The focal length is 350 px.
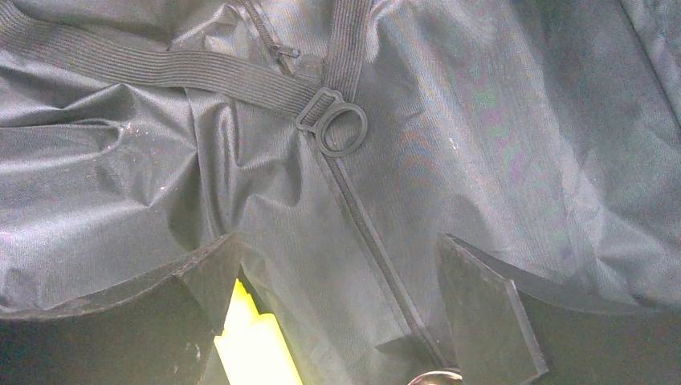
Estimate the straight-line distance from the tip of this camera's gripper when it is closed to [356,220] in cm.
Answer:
7.5

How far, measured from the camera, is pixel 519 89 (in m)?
0.206

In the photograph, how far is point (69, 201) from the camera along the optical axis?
0.190 metres

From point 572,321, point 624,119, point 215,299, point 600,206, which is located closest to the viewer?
point 572,321

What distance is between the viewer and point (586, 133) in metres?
0.203

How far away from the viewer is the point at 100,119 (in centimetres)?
19.3

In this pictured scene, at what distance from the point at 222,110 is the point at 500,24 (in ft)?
0.563

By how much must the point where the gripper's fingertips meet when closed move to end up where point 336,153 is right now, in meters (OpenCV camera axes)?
(-0.001, -0.046, 0.070)

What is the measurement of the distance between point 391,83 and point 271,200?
0.102 meters

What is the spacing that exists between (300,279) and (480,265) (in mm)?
145

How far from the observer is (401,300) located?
22.4 centimetres

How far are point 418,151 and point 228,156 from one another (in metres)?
0.114

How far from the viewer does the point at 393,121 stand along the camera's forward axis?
20.9cm

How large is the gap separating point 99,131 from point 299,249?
13.4 cm

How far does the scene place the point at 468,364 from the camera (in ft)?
0.359

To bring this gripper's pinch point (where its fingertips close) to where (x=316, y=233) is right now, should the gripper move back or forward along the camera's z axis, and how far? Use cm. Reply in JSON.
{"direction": "forward", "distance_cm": 7.7}

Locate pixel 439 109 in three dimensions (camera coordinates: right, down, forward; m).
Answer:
(0.058, -0.051, 0.205)

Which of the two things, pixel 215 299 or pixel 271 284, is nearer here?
pixel 215 299

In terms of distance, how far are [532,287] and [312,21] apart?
189 millimetres

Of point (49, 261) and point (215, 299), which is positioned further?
point (49, 261)

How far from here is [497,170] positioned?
20.8cm

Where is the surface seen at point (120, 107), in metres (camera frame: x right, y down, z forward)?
(-0.123, -0.050, 0.192)

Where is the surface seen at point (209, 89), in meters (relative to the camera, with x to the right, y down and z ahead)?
(-0.075, -0.061, 0.198)

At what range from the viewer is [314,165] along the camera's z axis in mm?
227

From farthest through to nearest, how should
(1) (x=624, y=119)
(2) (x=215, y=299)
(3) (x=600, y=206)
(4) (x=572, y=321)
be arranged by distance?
(3) (x=600, y=206)
(1) (x=624, y=119)
(2) (x=215, y=299)
(4) (x=572, y=321)

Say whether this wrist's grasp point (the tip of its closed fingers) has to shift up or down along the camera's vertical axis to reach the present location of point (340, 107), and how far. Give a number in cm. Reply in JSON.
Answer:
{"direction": "up", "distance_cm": 7.2}
